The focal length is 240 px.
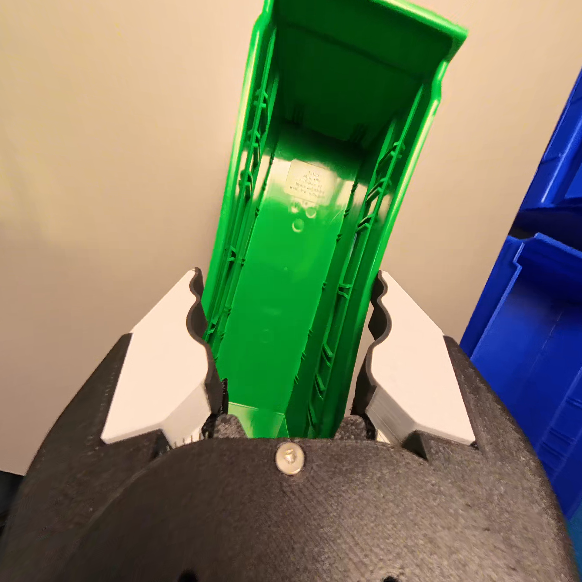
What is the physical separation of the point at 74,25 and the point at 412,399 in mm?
345

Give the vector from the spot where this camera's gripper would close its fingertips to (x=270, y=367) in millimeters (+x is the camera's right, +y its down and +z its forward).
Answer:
(-16, 78, 48)

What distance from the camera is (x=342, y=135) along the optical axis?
185 mm

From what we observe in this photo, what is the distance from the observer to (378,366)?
2.99 inches

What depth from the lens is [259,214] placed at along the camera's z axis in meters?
0.19

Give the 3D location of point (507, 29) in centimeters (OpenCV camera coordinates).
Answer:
(19.9, -24.0, 22.5)

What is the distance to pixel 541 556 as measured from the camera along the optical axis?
43 mm

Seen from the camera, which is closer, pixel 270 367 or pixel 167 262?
pixel 270 367

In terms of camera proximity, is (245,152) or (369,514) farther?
(245,152)

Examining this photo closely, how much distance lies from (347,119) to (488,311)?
232 mm

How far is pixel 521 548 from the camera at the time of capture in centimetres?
4.3

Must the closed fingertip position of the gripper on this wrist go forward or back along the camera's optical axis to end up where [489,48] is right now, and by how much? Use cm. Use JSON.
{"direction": "forward", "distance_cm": 7.2}

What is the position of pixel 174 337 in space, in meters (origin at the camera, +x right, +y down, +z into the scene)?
(-0.040, 0.016, 0.083)

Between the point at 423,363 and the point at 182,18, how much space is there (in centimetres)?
30.8

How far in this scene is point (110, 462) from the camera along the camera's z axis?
2.07 inches

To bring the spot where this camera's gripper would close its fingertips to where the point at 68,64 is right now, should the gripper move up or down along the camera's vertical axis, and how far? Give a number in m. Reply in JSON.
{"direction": "up", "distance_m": 0.170}

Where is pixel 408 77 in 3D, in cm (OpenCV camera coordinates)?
(6.5, -11.7, 13.4)

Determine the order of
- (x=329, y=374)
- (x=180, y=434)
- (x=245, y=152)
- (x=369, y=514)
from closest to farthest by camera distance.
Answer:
(x=369, y=514)
(x=180, y=434)
(x=245, y=152)
(x=329, y=374)

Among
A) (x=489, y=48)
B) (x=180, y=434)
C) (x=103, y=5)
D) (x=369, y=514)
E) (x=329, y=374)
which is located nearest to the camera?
(x=369, y=514)

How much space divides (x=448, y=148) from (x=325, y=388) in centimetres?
24.9

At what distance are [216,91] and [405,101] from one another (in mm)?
159

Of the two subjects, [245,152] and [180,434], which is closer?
[180,434]

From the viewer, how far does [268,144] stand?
0.549ft

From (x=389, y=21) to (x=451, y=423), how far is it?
169 millimetres

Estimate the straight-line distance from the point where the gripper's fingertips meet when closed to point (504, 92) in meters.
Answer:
0.28

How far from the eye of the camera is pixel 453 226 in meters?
0.24

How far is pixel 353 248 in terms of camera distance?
161mm
